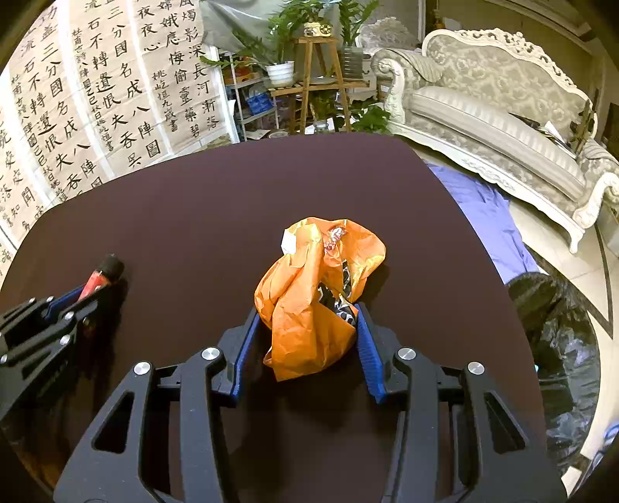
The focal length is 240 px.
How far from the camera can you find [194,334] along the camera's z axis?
0.122m

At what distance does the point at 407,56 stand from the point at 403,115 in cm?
42.7

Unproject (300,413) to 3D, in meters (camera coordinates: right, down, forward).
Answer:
(-0.005, 0.078, 0.095)

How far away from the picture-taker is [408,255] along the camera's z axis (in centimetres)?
15.1

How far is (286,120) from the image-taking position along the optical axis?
4.790 feet

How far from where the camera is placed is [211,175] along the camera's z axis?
23.1 cm

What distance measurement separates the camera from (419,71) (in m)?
1.102

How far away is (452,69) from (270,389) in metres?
2.166

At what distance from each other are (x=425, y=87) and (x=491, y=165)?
25.02 inches

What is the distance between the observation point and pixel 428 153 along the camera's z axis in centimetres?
139.1

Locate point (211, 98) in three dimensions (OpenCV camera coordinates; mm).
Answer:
(-463, -703, 874)

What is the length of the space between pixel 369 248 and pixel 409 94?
60.42 inches

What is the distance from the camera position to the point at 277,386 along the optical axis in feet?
0.341

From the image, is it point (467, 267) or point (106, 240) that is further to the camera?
point (106, 240)

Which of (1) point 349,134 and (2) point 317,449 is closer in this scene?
(2) point 317,449

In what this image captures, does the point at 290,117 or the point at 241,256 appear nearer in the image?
the point at 241,256

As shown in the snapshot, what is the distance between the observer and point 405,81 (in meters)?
1.126

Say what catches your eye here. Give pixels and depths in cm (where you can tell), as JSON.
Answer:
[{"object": "purple cloth", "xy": [483, 209], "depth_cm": 103.8}, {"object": "crumpled orange plastic bag", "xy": [320, 279], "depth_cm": 10.1}, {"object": "bottle", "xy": [104, 271]}, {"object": "black trash bag", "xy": [553, 348]}]
